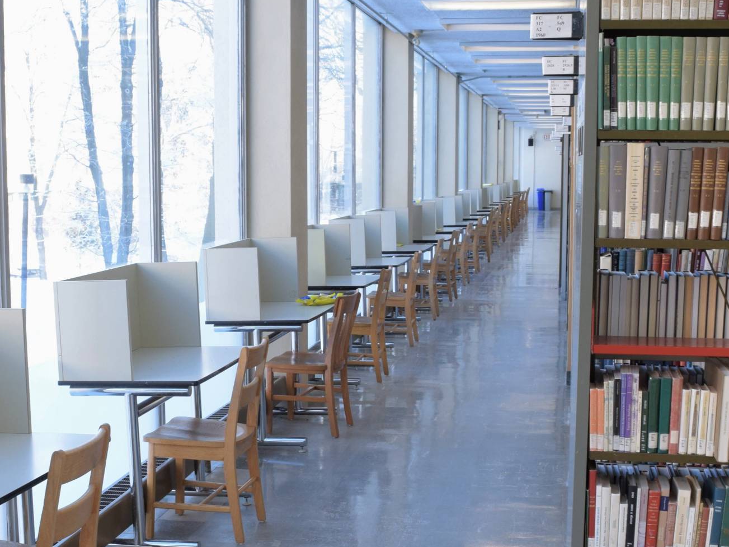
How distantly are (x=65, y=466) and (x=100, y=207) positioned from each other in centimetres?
238

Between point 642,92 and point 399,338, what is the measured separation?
6.49 meters

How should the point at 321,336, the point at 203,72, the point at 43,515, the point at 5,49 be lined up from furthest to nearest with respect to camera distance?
the point at 321,336 > the point at 203,72 > the point at 5,49 > the point at 43,515

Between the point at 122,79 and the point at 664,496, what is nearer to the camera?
the point at 664,496

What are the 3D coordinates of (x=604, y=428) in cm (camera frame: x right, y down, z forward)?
(69, 44, 287)

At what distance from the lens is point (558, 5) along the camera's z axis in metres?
8.84

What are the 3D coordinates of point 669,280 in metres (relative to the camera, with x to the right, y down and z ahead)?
(0.89, 0.02, 2.90)

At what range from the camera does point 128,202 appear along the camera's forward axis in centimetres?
516

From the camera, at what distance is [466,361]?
26.2ft

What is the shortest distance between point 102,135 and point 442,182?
1224cm

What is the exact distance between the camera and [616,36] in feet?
9.48

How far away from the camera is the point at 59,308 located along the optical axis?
14.0 ft

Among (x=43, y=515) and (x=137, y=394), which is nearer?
(x=43, y=515)

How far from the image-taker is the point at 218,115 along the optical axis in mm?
6715

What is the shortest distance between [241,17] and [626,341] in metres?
4.74

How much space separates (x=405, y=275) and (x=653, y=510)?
5.99 meters

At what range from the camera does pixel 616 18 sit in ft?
9.04

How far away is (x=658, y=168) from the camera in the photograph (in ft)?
9.11

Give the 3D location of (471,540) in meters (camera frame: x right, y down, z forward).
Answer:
(0.46, 1.13, 4.25)

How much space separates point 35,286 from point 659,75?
267 cm

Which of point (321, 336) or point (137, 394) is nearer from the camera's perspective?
point (137, 394)

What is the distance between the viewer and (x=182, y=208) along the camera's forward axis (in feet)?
19.5

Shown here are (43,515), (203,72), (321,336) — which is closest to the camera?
(43,515)
